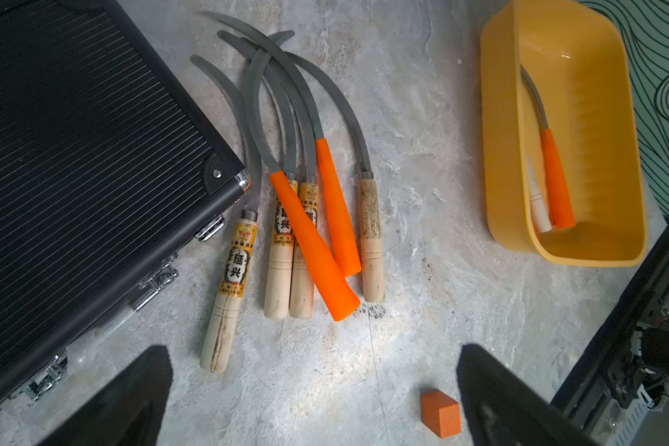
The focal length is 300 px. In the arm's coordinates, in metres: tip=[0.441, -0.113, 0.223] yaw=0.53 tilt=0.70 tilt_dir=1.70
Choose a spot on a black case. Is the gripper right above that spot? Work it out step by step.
Black case: at (62, 155)
Where the gripper would land: (247, 278)
Offset right in the picture ≈ -0.136 m
Offset up in the picture ≈ 0.089 m
Picture right, in the arm's axes = (cos(yaw), sin(yaw)) = (cos(0.53), sin(0.53)) = (0.863, 0.506)
Picture up, in the arm's axes = (-sin(yaw), cos(yaw)) = (-0.506, 0.863)
Move = offset right × picture right + offset up × picture up = -0.136 × (0.863, 0.506) + 0.089 × (-0.506, 0.863) = (-0.162, 0.008) m
Goal = tip + move = (0.441, -0.113) + (-0.162, 0.008) = (0.279, -0.105) m
Distance to move = √((-0.162)² + 0.008²) = 0.162 m
Lined up (within 0.02 m)? 0.162 ≥ 0.02, so no
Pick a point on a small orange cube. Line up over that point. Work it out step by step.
Small orange cube: at (439, 408)
Where the gripper would land: (247, 278)
Offset right in the picture ≈ 0.211 m
Offset up in the picture ≈ -0.135 m
Picture right, in the arm's axes = (cos(yaw), sin(yaw)) = (cos(0.53), sin(0.53)) = (0.863, 0.506)
Picture up, in the arm's axes = (-sin(yaw), cos(yaw)) = (-0.506, 0.863)
Move = offset right × picture right + offset up × picture up = 0.211 × (0.863, 0.506) + (-0.135) × (-0.506, 0.863) = (0.250, -0.010) m
Goal = tip + move = (0.441, -0.113) + (0.250, -0.010) = (0.691, -0.123) m
Distance to move = √(0.250² + (-0.010)²) = 0.250 m
Lined up already (within 0.02 m)? 0.250 ≥ 0.02, so no
